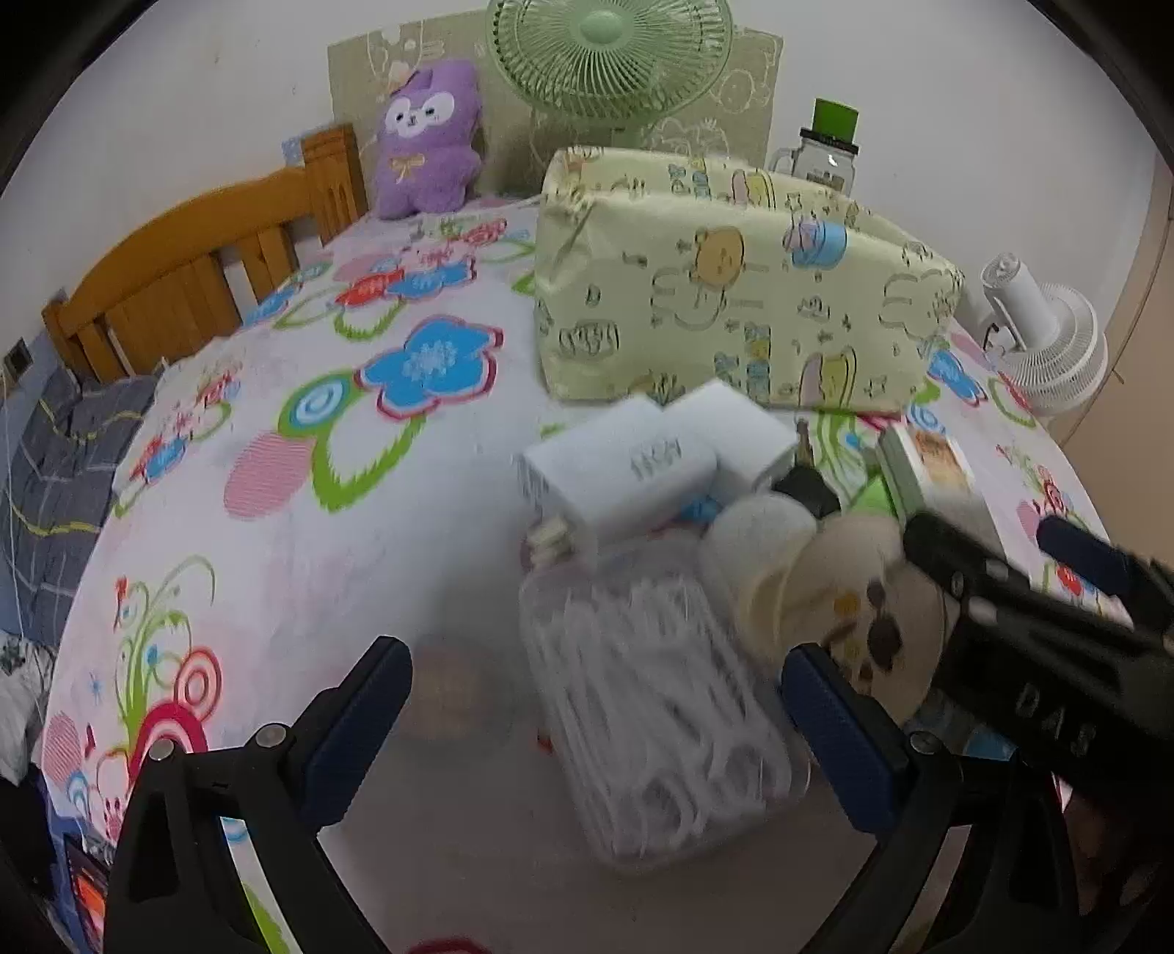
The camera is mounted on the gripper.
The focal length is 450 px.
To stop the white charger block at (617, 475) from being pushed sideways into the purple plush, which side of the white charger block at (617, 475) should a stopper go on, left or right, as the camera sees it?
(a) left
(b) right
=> a
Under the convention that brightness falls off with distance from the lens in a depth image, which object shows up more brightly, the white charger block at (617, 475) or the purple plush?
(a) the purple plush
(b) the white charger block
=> b
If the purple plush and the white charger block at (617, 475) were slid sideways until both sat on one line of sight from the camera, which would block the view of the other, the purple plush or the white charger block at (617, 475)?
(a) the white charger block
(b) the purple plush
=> a
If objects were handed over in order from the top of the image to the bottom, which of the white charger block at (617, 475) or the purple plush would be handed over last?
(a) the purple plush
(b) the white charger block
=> b
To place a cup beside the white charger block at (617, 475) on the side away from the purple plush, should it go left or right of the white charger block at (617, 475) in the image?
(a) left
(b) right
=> b
